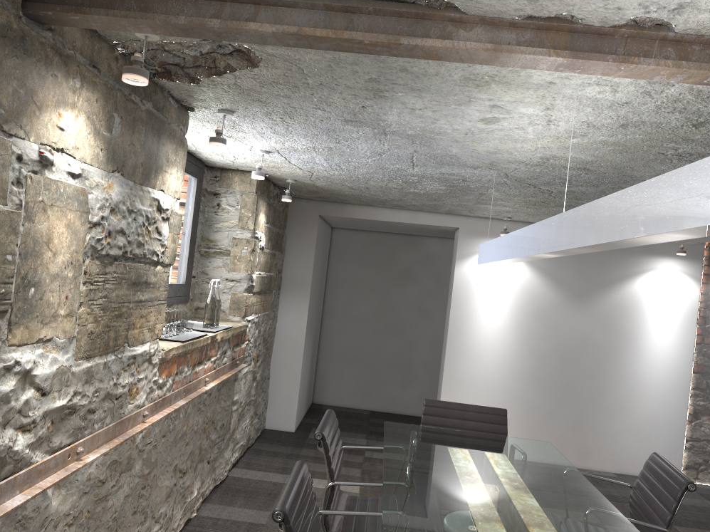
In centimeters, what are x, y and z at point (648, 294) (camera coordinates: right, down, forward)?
(263, 26, 567)

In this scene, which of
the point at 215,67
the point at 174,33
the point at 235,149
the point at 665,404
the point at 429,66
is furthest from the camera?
the point at 665,404

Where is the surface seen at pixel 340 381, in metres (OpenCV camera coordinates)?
(-0.16, 1.31, 7.15)

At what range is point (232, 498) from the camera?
399 cm

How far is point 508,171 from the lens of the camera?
136 inches

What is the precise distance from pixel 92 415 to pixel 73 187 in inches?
32.0

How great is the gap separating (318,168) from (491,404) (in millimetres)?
2905

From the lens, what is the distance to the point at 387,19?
1.57m

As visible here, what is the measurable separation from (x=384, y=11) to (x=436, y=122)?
1054 mm

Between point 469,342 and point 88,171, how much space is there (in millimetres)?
4300

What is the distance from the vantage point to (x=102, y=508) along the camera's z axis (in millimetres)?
2367

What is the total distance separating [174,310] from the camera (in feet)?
10.5

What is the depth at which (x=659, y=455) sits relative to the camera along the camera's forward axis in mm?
2867

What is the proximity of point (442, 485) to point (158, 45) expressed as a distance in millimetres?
1911

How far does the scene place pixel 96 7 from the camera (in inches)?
63.4

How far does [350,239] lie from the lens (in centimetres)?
718

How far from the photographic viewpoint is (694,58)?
1.53 meters

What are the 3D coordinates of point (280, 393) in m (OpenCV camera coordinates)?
(-0.68, 1.17, 5.81)

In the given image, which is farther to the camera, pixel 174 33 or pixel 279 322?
pixel 279 322

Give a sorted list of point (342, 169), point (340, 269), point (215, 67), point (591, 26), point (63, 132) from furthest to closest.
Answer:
point (340, 269), point (342, 169), point (215, 67), point (63, 132), point (591, 26)

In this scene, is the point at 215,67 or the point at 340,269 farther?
the point at 340,269

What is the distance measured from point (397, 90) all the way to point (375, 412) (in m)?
5.34

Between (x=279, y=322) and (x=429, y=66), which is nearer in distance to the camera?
(x=429, y=66)
